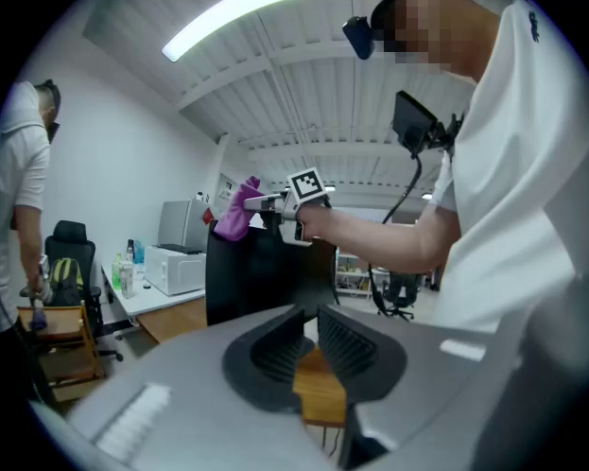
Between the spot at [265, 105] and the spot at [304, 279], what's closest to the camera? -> spot at [304, 279]
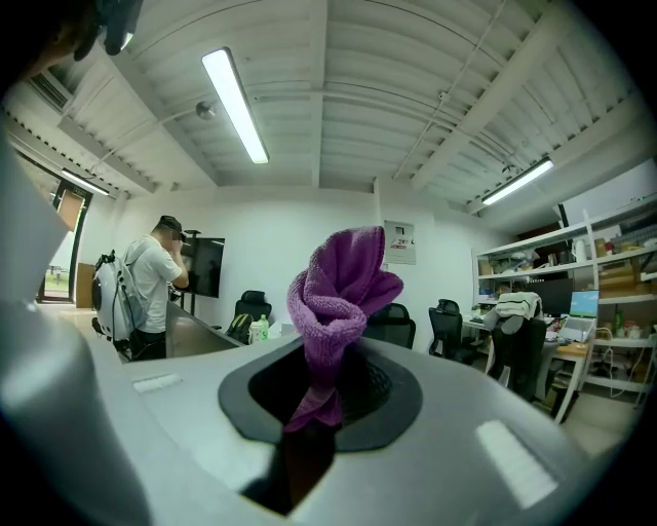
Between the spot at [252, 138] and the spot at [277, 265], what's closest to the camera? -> spot at [252, 138]
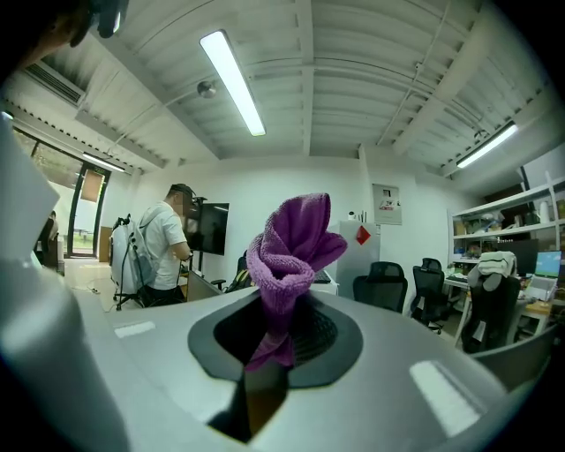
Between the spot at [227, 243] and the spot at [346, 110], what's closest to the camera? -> spot at [346, 110]
